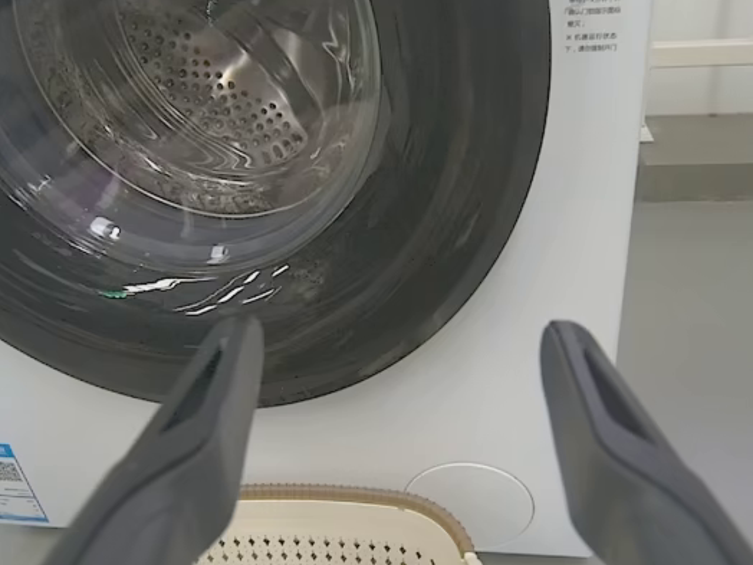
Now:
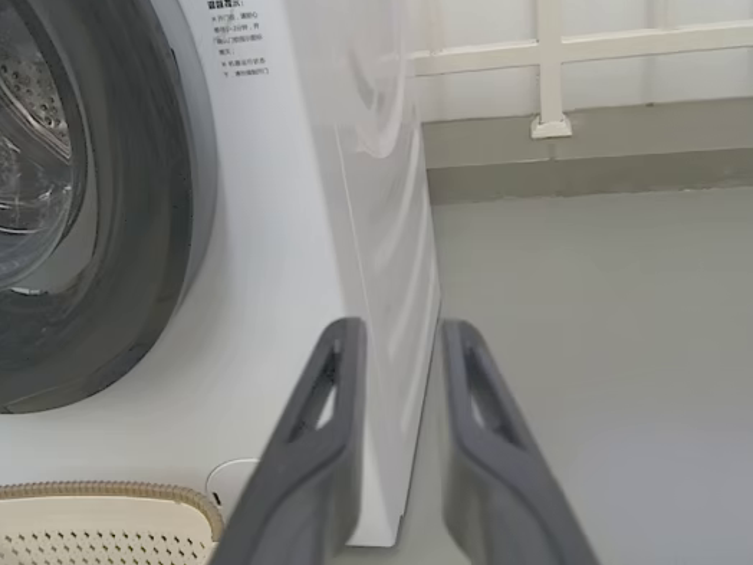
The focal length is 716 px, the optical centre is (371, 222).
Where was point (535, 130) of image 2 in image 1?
hidden
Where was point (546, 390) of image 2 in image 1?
[693, 394]
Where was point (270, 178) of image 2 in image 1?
[584, 163]
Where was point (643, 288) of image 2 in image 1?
out of view
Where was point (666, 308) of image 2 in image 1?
out of view
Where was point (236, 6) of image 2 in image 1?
out of view
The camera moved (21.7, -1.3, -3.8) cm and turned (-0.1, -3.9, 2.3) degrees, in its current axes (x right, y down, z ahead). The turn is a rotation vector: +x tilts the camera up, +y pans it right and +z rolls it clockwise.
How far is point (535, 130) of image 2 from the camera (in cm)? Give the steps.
Match in image 1: hidden, so can't triangulate
Depth ≈ 124.8 cm
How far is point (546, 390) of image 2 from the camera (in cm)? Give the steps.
Match in image 1: (693, 394)
Lens distortion: small
Without the rotation = (693, 394) rotated by (0.1, 3.9, -2.3) degrees = (760, 384)
Parallax in x = 760 − 546 = 214 px
Pixels from centre = 760 − 371 = 389 px
Depth = (focal length × move right − pixels from centre × move ahead) ÷ parallax = (716 × 21.7 − 389 × (-3.8)) ÷ 214 = (15537.2 − (-1478.2)) ÷ 214 = 17015.4 ÷ 214 = 79.5 cm
